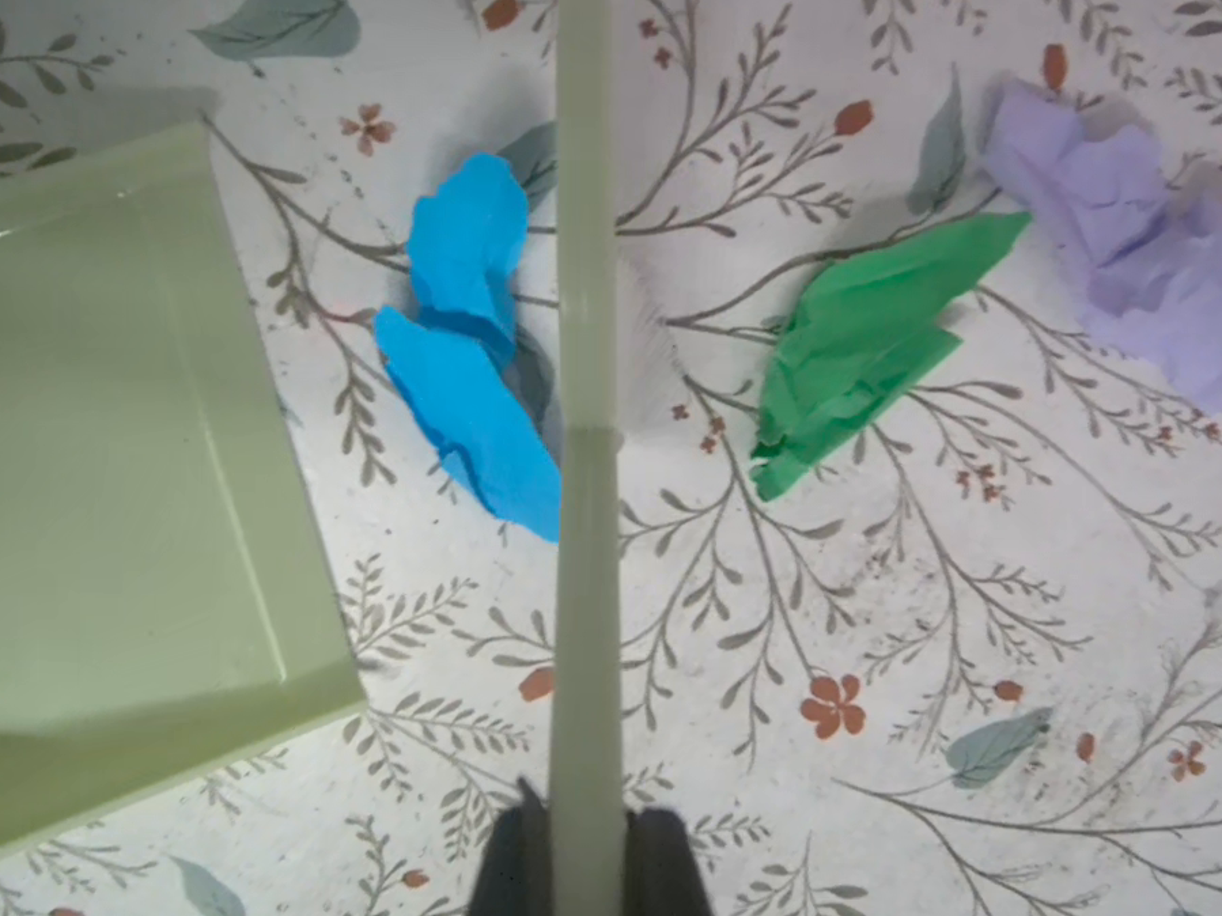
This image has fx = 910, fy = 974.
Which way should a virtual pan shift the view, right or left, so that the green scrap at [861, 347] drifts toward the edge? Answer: Left.
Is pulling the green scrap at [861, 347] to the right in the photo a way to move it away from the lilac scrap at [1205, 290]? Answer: No.
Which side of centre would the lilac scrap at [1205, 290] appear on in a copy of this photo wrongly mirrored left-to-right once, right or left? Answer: Left.
